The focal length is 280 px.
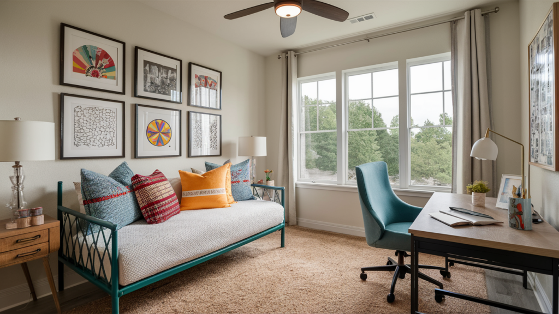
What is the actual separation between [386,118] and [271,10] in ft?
6.66

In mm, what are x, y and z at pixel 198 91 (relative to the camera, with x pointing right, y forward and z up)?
(-1027, 3555, 839)

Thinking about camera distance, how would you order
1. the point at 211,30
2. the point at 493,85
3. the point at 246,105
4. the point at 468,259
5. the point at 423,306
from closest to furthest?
the point at 468,259
the point at 423,306
the point at 493,85
the point at 211,30
the point at 246,105

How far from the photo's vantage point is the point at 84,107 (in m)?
2.48

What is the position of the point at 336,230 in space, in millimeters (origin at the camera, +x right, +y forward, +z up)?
(817, 4027, -1069)

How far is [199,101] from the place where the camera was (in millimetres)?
3568

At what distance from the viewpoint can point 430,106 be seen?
11.5 feet

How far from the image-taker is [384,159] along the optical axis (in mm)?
3799

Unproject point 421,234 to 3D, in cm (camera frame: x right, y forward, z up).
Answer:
(75, 148, -41)

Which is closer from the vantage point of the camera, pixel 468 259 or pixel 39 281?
pixel 468 259

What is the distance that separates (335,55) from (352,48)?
261 millimetres

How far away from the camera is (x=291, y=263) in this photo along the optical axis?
9.46ft

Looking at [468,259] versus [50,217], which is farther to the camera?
[50,217]

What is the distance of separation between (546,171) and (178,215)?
2.92m

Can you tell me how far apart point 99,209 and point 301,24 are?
2.97 metres

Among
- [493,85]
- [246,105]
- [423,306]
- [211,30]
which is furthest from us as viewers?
[246,105]

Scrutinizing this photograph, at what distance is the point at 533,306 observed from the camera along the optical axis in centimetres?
202

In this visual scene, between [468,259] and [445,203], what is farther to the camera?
[445,203]

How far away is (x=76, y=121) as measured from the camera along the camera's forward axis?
244 centimetres

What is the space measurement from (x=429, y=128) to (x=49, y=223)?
390 centimetres

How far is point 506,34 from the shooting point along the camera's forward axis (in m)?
2.97

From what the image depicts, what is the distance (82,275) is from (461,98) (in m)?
3.92

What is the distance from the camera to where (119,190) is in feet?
7.45
